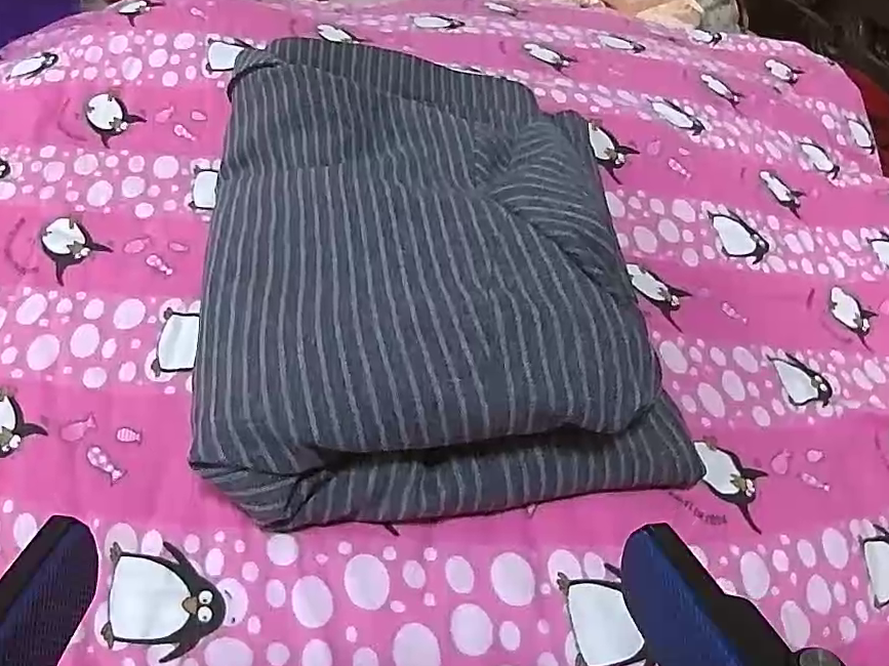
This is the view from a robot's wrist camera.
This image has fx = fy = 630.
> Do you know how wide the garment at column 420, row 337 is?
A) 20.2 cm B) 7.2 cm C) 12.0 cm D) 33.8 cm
A
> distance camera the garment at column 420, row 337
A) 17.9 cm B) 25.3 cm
B
